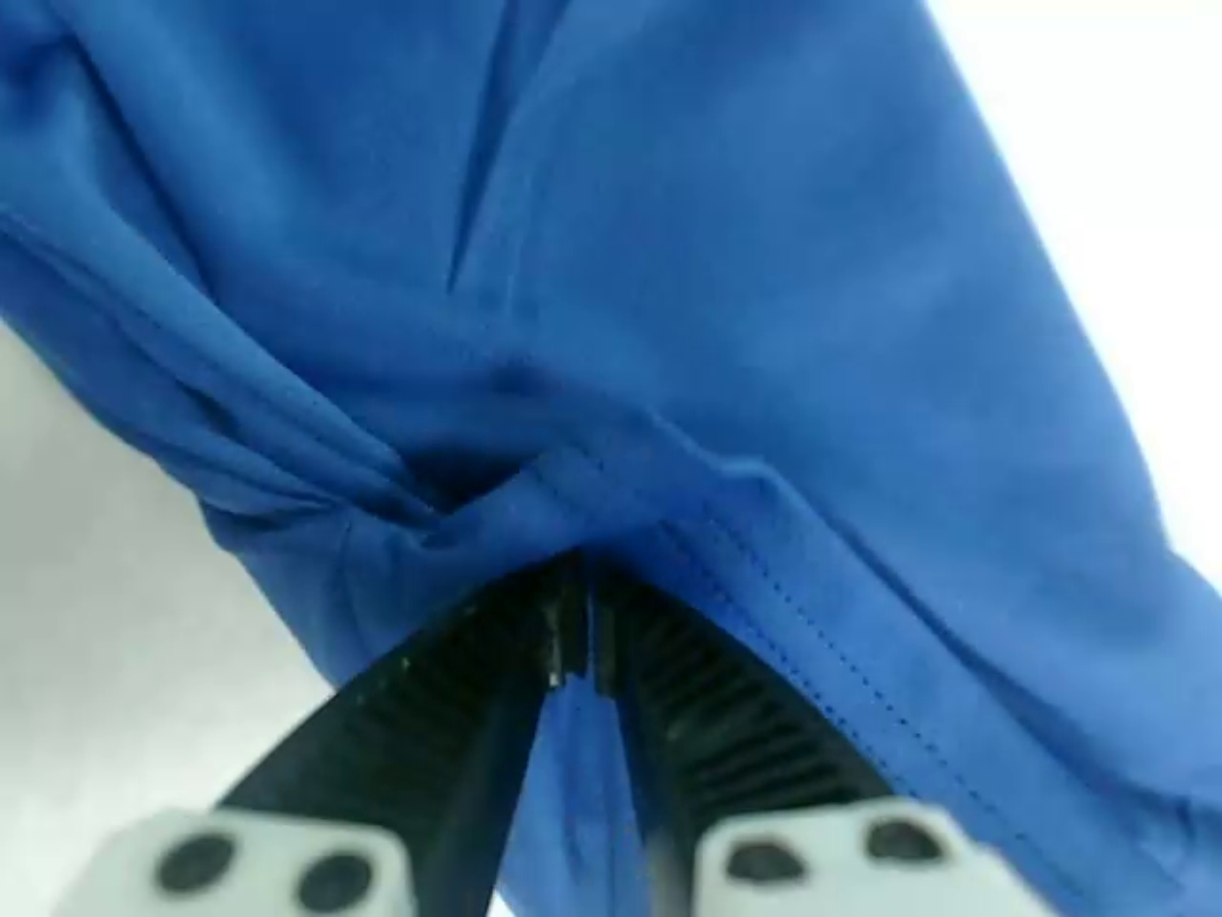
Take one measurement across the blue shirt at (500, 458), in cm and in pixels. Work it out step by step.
Physical size ≈ 15.0 cm
Edge pixels: (151, 458), (1140, 458)
Size in the image = 1140 − 151 = 989 px
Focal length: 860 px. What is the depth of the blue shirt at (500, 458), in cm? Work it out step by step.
Distance from the camera = focal length × physical size ÷ size in the image = 860 × 15.0 ÷ 989 = 13.0 cm
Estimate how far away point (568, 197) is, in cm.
12.4
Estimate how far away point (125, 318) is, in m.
0.12
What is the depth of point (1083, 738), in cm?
14.6
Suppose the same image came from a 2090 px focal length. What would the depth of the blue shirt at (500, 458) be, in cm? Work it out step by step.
Distance from the camera = focal length × physical size ÷ size in the image = 2090 × 15.0 ÷ 989 = 31.7 cm
